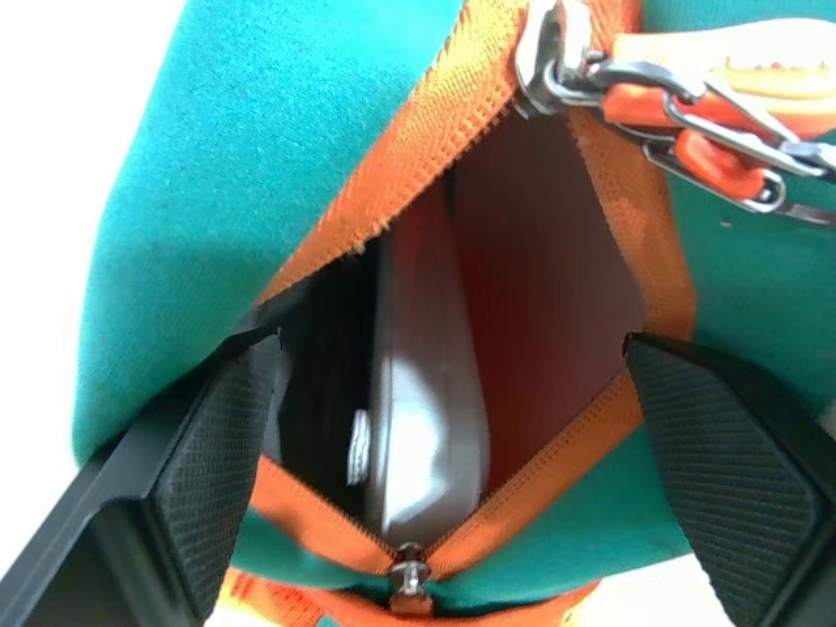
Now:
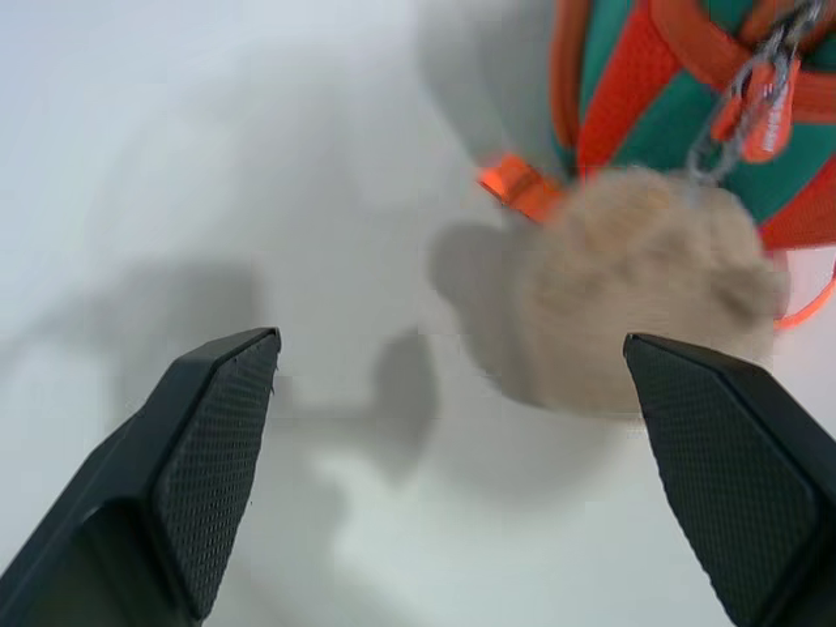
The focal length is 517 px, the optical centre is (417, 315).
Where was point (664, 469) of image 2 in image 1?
on the gripper
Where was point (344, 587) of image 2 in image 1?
out of view
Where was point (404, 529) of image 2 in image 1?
out of view
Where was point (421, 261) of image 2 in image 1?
out of view
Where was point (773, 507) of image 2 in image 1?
on the gripper
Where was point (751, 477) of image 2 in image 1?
on the gripper
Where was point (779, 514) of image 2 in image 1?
on the gripper
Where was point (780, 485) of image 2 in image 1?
on the gripper
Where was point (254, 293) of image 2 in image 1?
out of view
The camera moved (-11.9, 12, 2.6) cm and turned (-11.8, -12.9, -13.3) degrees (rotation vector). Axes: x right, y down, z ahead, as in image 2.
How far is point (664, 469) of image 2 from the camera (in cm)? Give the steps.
Match in image 1: it moves with the camera, so can't triangulate
Depth ~ 9.1 cm
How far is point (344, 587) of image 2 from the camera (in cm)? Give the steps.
Match in image 1: out of view, so can't triangulate
Depth ~ 16.5 cm
